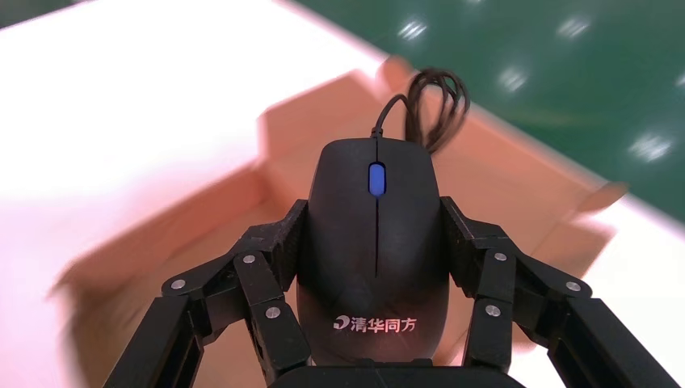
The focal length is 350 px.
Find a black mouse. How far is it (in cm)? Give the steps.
Position in the image: (371, 268)
Edges: (302, 251), (442, 251)
Span in pixels = 442 - 302 = 140 px
Real span ≈ 5.3 cm
Depth = focal length * real span / span in pixels = 350 * 5.3 / 140 = 13.2 cm
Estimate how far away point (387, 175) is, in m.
0.14
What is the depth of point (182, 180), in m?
0.40
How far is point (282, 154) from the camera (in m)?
0.34
